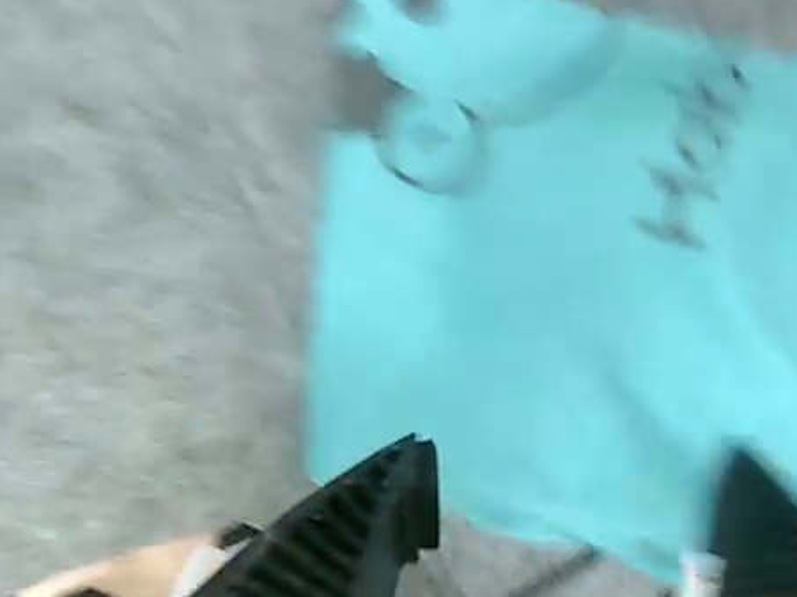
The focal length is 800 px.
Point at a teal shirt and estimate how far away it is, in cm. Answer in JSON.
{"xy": [597, 291], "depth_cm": 24.0}
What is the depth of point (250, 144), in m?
0.220
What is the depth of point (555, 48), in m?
0.223
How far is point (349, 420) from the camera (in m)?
0.241
